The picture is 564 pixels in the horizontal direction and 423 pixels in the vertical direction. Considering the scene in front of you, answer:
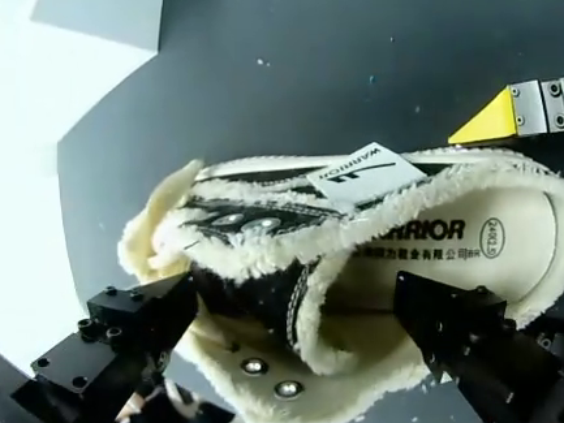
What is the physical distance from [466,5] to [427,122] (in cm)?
7.9

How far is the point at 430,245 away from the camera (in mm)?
110

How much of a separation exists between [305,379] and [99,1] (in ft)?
0.97

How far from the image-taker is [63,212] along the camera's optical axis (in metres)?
0.41

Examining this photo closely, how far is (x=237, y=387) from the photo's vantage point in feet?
0.26

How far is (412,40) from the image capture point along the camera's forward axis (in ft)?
0.39

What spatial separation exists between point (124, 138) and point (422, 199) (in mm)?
290

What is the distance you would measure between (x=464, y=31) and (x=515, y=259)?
0.395 ft

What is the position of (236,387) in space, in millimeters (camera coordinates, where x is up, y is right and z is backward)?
(-61, -16, -80)

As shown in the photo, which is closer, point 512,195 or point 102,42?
point 512,195

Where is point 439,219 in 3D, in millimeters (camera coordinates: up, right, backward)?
(-5, 69, -107)

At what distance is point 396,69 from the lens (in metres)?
0.12

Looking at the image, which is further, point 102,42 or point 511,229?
point 102,42

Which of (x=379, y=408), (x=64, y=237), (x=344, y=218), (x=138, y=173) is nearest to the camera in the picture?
(x=344, y=218)

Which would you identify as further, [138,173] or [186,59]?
[138,173]

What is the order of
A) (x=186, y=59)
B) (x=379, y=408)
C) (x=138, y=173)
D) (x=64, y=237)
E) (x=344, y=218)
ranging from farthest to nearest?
(x=64, y=237), (x=138, y=173), (x=186, y=59), (x=379, y=408), (x=344, y=218)

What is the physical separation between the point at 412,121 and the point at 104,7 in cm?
26.3

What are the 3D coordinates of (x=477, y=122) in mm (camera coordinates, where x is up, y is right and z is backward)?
(34, 80, -87)

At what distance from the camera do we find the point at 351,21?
13.2cm

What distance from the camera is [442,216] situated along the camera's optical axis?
4.17 inches

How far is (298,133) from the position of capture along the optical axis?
15.9 cm

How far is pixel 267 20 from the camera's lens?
15.7cm
